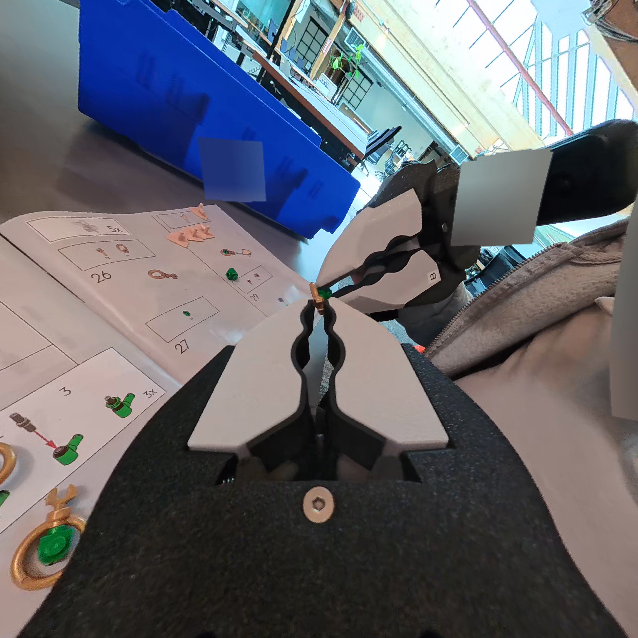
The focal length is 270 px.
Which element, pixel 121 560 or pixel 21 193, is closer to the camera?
pixel 121 560

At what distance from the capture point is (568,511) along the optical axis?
0.565ft

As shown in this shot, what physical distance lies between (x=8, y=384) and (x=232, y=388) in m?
0.109

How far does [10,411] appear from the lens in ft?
0.350

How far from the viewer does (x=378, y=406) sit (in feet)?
0.237

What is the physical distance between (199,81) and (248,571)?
33.5cm

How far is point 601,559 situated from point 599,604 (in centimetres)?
18.5

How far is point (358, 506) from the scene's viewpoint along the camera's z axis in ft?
0.161

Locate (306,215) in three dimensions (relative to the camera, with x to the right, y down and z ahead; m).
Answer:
(-0.017, -0.140, 0.361)

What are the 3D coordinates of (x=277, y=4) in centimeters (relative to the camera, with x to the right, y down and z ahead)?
(-68.8, -527.9, 448.8)

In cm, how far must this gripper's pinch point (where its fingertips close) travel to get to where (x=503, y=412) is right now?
21.9

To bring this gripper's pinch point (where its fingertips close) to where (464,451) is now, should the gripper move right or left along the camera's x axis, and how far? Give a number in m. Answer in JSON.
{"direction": "right", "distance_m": 0.033}

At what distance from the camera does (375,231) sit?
0.153m

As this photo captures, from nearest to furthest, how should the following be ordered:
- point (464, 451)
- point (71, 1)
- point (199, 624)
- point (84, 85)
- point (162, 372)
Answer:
point (199, 624) → point (464, 451) → point (162, 372) → point (84, 85) → point (71, 1)

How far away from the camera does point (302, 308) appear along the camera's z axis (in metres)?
0.114

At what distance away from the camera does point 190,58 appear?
0.746 ft

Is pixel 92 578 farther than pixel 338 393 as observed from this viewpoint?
No

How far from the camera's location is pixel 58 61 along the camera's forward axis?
298mm

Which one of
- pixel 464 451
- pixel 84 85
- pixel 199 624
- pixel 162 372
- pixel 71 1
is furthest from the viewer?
pixel 71 1

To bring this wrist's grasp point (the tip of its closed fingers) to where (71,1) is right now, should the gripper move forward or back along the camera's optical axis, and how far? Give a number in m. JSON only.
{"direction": "forward", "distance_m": 0.294}

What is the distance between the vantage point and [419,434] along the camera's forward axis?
0.214ft

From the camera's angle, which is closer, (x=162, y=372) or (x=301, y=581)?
(x=301, y=581)

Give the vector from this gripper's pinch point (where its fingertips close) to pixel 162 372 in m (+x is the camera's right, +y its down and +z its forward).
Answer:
(-0.089, 0.039, 0.009)

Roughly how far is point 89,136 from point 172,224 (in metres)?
0.118

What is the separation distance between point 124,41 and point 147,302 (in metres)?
0.219

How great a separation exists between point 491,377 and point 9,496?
33.7cm

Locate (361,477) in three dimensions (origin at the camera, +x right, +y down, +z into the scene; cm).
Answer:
(2.8, 10.7, 18.1)
